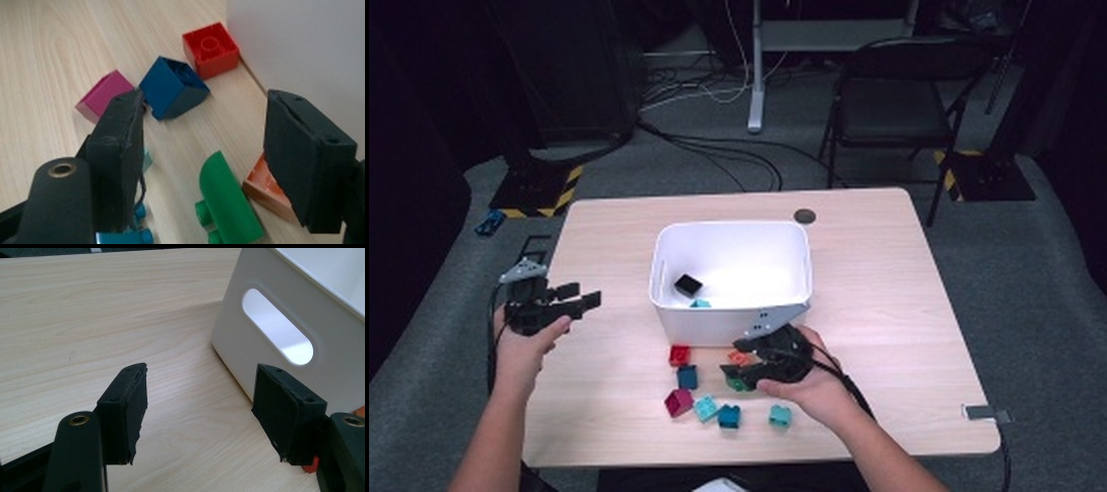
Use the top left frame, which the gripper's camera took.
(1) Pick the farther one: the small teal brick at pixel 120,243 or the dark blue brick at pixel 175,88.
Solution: dark blue brick
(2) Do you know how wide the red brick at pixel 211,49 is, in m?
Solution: 0.034
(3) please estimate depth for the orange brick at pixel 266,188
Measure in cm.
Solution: 17.4
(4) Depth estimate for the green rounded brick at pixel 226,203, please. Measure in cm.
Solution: 16.0
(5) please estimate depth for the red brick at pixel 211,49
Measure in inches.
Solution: 9.1
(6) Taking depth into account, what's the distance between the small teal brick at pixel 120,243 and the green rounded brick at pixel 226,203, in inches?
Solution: 2.2
